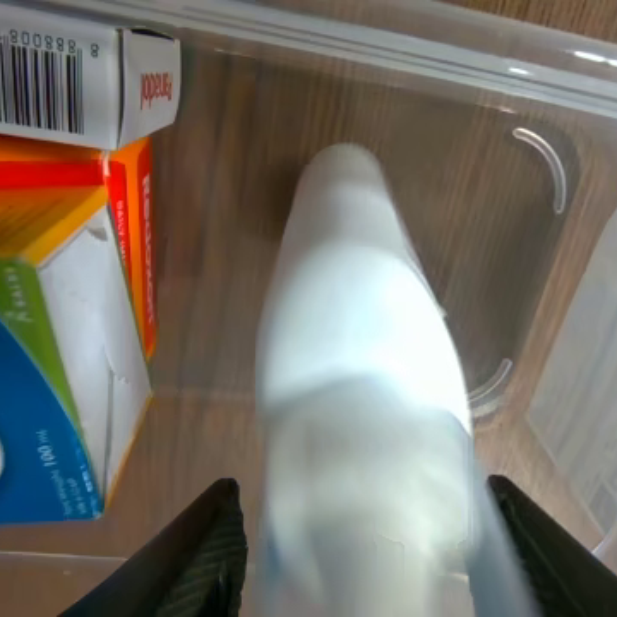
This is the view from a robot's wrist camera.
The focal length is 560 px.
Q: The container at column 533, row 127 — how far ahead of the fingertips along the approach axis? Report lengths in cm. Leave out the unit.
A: 10.5
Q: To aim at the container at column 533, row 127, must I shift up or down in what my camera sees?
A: up
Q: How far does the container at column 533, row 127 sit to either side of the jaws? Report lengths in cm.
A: right 5.1
